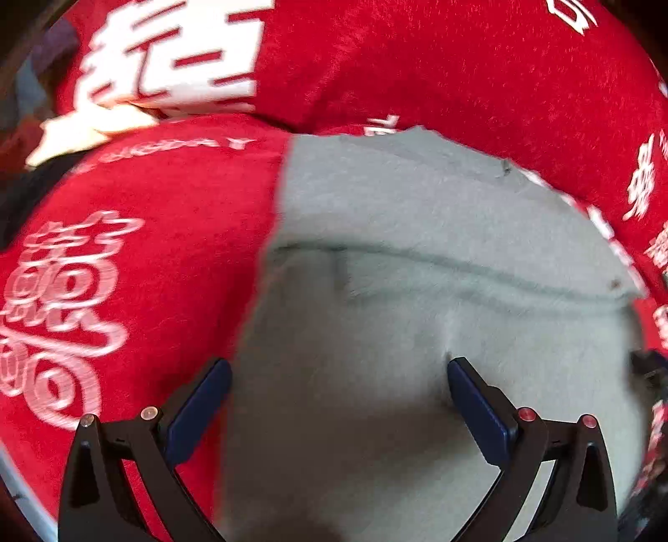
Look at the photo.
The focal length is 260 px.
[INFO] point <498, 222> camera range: 18.5cm
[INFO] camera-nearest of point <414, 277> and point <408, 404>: point <408, 404>
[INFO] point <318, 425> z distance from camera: 10.4cm
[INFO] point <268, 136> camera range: 27.7cm
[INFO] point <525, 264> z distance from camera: 15.7cm
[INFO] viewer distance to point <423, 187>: 20.8cm
